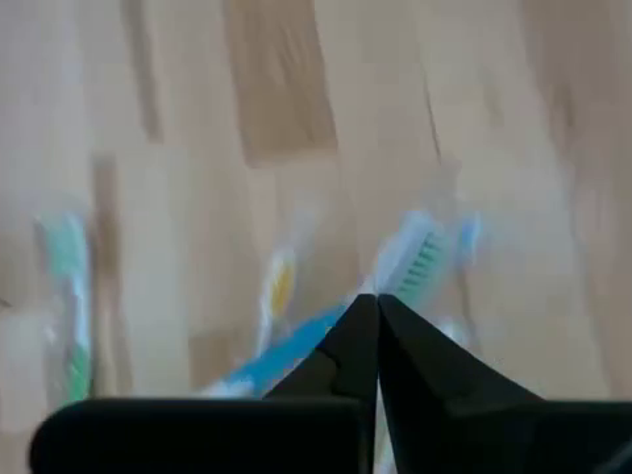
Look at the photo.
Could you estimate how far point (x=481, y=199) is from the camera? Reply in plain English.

The distance between the lens and point (x=481, y=199) is 0.174 metres.

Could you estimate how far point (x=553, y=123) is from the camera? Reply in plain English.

The distance between the lens and point (x=553, y=123) is 0.168 metres.

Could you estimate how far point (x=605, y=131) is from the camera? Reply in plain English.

The distance between the lens and point (x=605, y=131) is 0.162 metres.

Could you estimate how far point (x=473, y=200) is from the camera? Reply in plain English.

The distance between the lens and point (x=473, y=200) is 0.175 metres.

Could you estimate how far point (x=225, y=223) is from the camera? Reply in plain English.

The distance between the lens and point (x=225, y=223) is 0.206 metres.

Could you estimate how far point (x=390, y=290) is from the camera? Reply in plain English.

The distance between the lens and point (x=390, y=290) is 0.181 metres.

